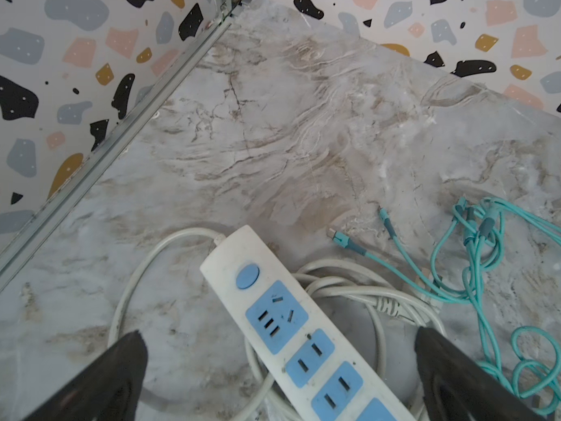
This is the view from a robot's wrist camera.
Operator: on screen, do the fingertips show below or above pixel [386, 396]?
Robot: The fingertips appear above pixel [386, 396] in the photo.
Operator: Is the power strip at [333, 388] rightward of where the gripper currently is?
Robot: yep
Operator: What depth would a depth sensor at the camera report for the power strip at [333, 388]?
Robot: The camera is 16.9 centimeters from the power strip at [333, 388].
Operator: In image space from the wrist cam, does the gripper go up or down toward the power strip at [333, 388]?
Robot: Down, in the image.
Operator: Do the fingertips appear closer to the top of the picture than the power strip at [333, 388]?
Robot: Yep.
